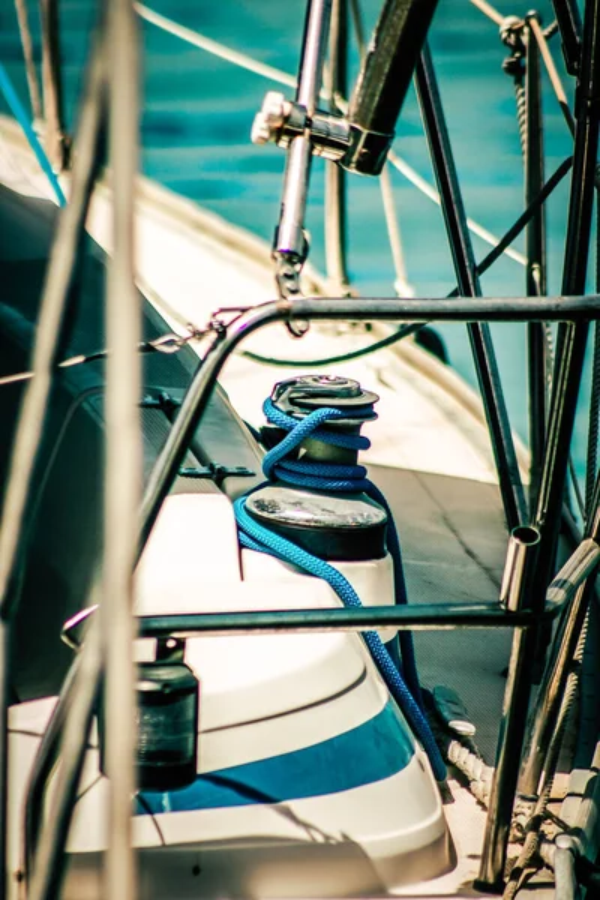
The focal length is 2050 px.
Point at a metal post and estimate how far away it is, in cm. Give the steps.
Position in the image: (537, 257)
Endpoints: (533, 14), (533, 509)
Size in the image = 509 − 14 = 495 px
Real size ≈ 63.0 cm
Depth = focal length × real size ÷ size in the image = 2050 × 63.0 ÷ 495 = 260.9 cm
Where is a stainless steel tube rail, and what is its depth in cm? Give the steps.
Position in the image: (470, 288)
Endpoints: (425, 45), (515, 527)
Size in the image = √((515 − 425)² + (527 − 45)²) = 490 px
Real size ≈ 44.1 cm
Depth = focal length × real size ÷ size in the image = 2050 × 44.1 ÷ 490 = 184.5 cm
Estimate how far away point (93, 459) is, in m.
2.120
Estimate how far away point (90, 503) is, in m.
2.108
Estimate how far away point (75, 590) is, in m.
2.049
